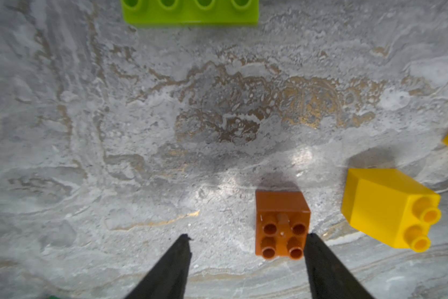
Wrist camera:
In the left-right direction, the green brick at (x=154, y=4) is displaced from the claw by 4.5cm to the left.
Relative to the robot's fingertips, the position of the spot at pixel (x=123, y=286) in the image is lower.
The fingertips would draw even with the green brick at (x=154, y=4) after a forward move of 3.9cm.
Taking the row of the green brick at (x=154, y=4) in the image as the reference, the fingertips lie below it.
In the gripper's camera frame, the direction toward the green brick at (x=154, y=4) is up.
